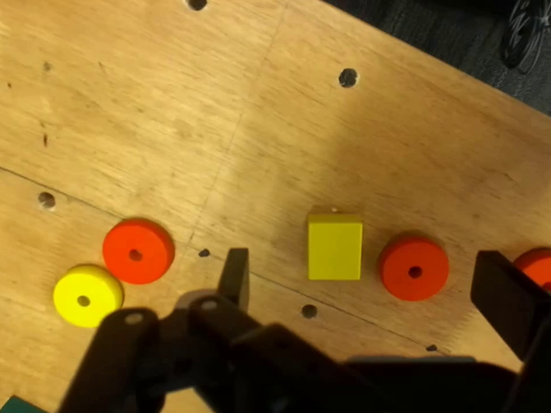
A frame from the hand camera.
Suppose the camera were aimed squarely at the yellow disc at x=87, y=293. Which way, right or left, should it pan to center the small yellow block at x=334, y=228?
right
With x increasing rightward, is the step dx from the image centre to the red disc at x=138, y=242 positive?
no
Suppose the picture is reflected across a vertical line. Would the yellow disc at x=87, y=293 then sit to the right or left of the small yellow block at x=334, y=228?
right
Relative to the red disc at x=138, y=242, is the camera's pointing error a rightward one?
yes
